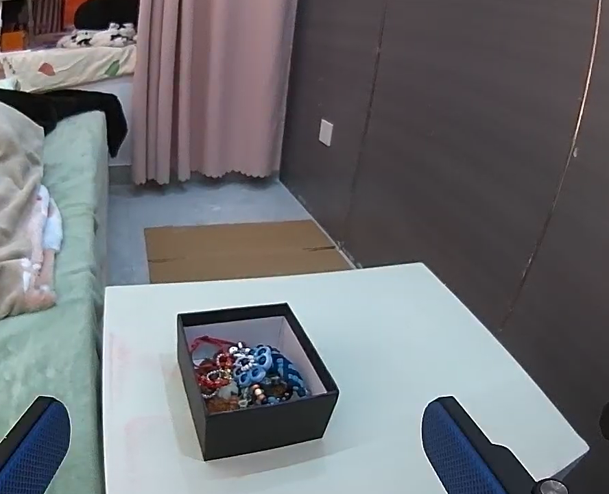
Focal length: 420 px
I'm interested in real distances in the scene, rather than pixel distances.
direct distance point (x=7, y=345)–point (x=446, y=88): 105.6 cm
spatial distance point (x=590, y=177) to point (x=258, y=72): 140.9 cm
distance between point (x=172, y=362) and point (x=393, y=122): 104.0 cm
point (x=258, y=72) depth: 169.4 cm
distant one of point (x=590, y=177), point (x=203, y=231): point (x=203, y=231)
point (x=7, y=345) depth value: 33.9 cm
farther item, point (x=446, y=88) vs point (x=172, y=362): point (x=446, y=88)
